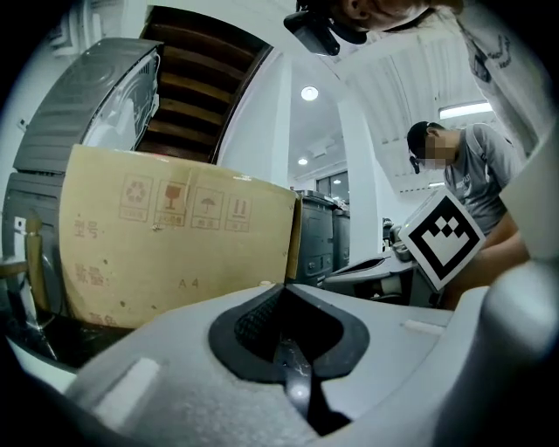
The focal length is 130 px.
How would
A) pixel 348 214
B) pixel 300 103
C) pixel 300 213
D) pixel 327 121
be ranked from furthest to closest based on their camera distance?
pixel 327 121, pixel 300 103, pixel 348 214, pixel 300 213

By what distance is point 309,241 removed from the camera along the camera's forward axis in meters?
0.841

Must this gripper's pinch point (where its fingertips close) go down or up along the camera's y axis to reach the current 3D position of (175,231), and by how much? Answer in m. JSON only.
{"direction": "up", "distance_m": 0.036}

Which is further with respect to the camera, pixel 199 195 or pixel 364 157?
pixel 364 157

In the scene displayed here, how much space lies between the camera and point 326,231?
958 millimetres

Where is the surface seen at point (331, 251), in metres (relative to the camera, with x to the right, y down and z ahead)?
(0.405, 0.239, 0.996)

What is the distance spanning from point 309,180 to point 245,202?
6830 mm

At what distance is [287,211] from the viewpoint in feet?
1.099

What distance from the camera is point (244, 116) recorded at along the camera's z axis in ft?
3.649

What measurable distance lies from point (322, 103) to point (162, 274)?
4907mm

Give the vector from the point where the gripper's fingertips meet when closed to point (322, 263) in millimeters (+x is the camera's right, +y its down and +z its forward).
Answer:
(292, 248, 780)

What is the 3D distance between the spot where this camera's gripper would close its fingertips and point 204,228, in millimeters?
174

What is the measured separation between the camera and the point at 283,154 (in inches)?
23.85

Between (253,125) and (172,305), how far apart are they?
1.099m

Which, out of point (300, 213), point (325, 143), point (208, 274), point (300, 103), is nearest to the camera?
point (208, 274)

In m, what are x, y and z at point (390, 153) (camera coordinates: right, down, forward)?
(2.375, -1.469, 2.155)

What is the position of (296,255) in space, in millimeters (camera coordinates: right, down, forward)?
(47, 102, 381)

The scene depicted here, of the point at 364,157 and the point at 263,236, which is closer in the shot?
the point at 263,236

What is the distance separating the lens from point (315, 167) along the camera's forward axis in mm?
6348

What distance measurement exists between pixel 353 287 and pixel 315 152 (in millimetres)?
6667

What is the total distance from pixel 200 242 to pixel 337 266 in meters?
1.302

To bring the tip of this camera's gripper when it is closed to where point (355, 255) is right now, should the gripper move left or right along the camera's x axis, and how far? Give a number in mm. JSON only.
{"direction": "right", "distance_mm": 619}

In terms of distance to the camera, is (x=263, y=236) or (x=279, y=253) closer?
(x=263, y=236)

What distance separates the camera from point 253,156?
2.434ft

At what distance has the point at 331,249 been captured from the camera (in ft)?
3.277

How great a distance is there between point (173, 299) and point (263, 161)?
64.8 cm

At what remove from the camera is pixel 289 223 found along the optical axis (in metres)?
0.343
